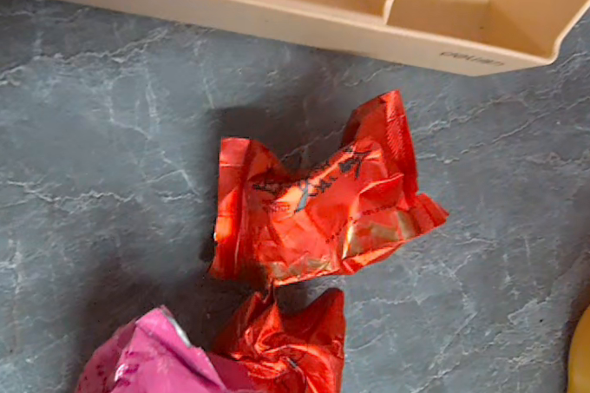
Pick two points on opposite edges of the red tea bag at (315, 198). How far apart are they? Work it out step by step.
True size ≈ 8.0 cm
Edge pixels: (215, 227), (415, 170)
Apparent size = √((415 - 215)² + (227 - 170)²) = 208 px
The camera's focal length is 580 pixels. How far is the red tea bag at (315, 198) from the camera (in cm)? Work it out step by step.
Depth = focal length · true size / apparent size = 580 · 8.0 / 208 = 22.3 cm
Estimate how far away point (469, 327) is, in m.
0.29
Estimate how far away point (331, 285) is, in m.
0.26
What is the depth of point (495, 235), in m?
0.29
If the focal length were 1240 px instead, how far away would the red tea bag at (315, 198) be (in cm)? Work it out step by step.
Depth = focal length · true size / apparent size = 1240 · 8.0 / 208 = 47.7 cm
